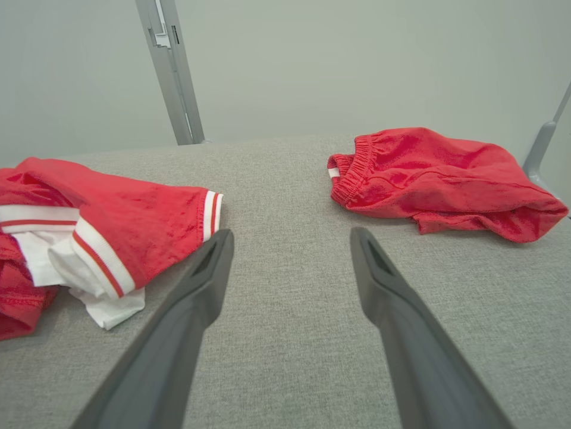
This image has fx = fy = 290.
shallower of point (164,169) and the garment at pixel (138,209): the garment at pixel (138,209)
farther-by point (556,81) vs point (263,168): 34 centimeters
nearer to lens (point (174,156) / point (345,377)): point (345,377)
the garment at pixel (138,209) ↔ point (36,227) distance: 7 centimeters
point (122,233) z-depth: 19 centimeters
